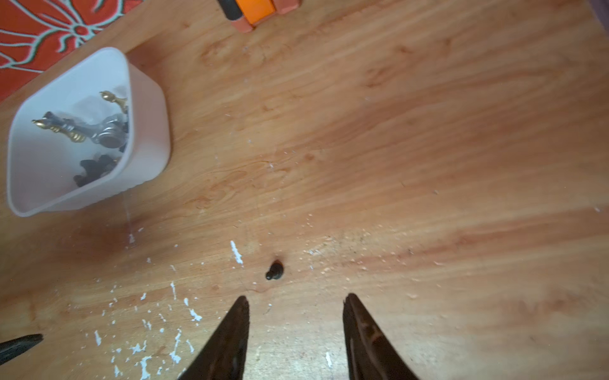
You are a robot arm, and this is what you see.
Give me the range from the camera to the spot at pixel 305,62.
about 26 cm

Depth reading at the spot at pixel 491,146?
about 19 cm

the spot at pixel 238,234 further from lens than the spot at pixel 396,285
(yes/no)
yes

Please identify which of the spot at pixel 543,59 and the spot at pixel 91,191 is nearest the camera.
the spot at pixel 543,59

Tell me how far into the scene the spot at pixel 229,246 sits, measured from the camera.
about 26 cm

